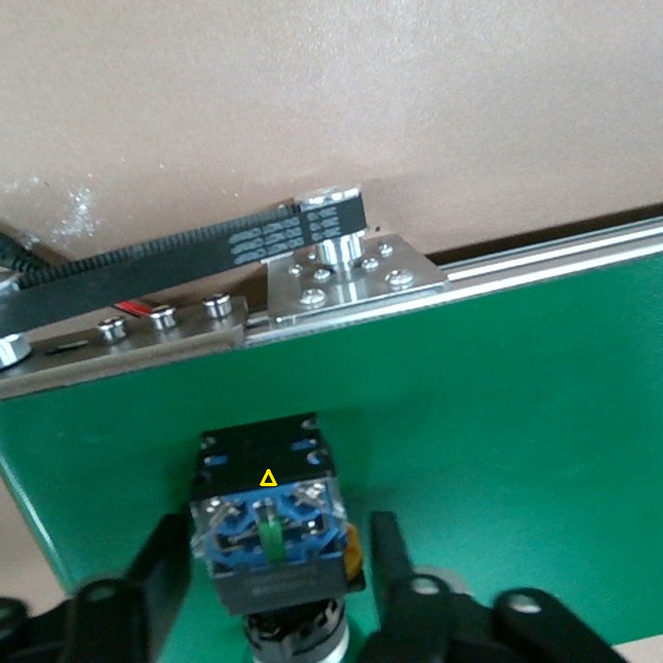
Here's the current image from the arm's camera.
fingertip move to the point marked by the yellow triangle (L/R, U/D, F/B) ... Left: 0 mm, up: 32 mm, back: 33 mm.
